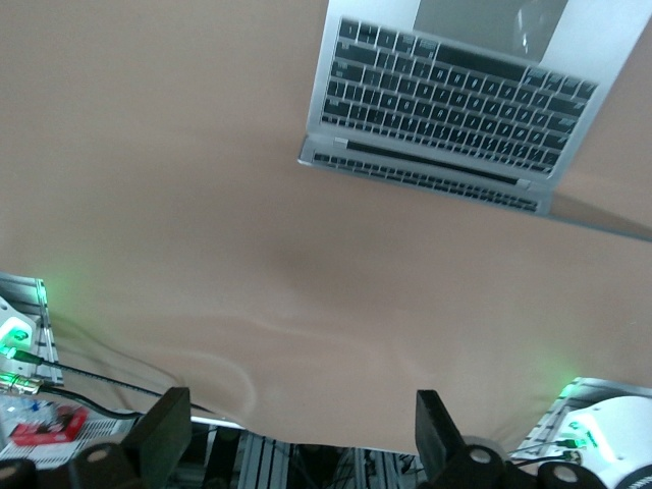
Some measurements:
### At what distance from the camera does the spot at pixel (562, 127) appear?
16.8 in or so.

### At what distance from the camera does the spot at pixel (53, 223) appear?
19.4 in or so.

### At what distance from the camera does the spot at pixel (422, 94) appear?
16.1 in or so.

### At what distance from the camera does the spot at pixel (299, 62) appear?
15.7 in or so.

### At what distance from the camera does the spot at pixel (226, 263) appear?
20.6 in or so.

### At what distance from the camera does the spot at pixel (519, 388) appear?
25.5 in or so.

